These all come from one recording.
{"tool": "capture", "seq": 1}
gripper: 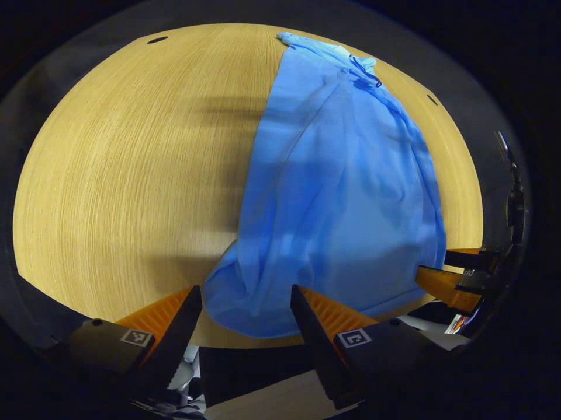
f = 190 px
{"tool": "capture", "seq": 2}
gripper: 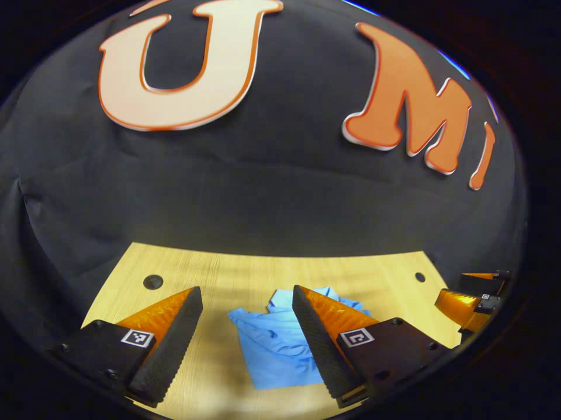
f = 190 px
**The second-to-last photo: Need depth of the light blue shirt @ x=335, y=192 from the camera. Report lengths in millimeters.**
180

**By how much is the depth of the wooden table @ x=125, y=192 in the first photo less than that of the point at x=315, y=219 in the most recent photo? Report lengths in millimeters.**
283

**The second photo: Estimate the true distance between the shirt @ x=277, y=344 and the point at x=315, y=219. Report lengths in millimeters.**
331

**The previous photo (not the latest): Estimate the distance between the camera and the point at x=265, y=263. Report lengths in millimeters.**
149

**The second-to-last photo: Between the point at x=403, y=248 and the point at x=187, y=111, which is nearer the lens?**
point at x=187, y=111

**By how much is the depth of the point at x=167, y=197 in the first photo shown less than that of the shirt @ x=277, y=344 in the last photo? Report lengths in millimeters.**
167

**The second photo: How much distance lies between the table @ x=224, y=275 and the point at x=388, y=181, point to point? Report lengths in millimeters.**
491

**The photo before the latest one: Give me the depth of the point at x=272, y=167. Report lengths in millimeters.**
168

